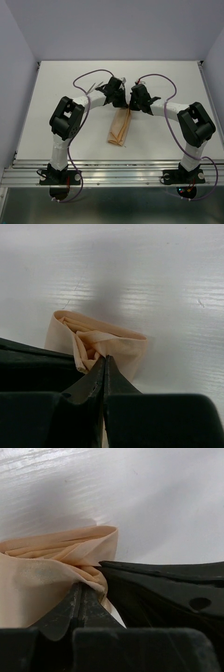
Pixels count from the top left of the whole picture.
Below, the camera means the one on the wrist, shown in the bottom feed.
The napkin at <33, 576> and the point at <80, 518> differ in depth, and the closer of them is the napkin at <33, 576>.
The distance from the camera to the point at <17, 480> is 136 millimetres.
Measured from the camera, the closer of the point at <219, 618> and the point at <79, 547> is the point at <219, 618>.
